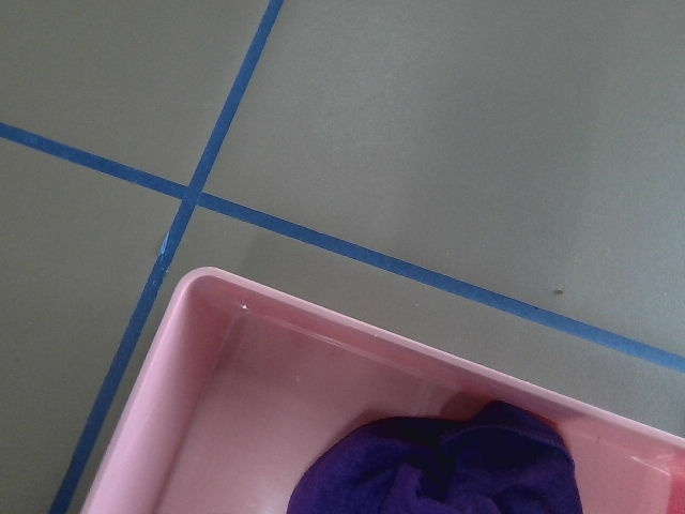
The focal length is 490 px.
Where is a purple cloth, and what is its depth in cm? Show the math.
Pixel: (450, 466)
Opposite edges: (319, 457), (571, 457)
Size in pixels = 571 - 319 = 252 px
True size: about 15.4 cm
Distance from the camera = focal length * true size / size in pixels = 490 * 15.4 / 252 = 29.9 cm
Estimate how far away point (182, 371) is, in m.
0.264
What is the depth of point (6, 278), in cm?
32.7
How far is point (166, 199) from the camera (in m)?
0.343
